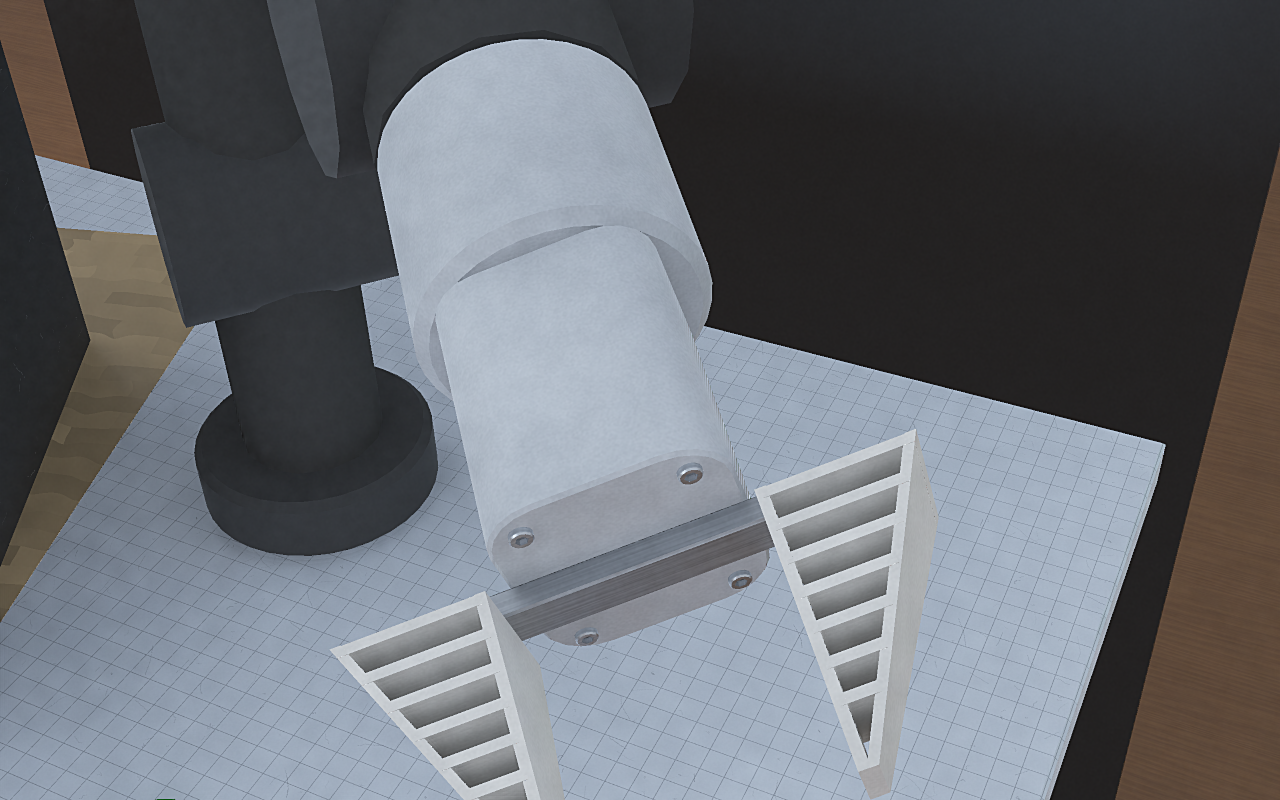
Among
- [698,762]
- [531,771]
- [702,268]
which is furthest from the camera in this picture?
[698,762]

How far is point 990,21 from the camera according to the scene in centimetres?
98.6

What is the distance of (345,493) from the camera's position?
760 mm

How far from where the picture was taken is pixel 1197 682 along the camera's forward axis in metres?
1.522

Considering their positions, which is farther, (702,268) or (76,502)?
(76,502)

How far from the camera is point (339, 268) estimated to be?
702mm

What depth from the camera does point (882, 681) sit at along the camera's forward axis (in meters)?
0.279

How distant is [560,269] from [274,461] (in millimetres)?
472

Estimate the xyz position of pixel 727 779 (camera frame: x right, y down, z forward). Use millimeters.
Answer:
(36, 157, 668)

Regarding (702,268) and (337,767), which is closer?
(702,268)

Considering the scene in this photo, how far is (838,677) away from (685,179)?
2.942 feet

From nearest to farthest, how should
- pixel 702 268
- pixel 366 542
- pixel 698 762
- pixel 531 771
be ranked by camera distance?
pixel 531 771
pixel 702 268
pixel 698 762
pixel 366 542

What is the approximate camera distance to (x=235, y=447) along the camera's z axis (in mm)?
788

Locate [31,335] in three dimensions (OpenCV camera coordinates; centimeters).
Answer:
(-31.3, -3.3, 83.0)

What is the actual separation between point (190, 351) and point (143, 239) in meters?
0.129

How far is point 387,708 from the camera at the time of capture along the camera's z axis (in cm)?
29.8

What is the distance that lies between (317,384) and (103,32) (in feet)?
2.369

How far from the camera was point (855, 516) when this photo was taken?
29.8cm

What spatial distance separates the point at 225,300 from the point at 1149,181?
1.939ft

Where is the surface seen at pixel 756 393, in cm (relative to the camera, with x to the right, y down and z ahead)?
(6.2, -0.3, 86.6)

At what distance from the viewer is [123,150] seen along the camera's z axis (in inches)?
55.40

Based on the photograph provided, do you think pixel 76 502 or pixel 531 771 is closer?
pixel 531 771

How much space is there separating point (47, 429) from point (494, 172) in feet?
1.904
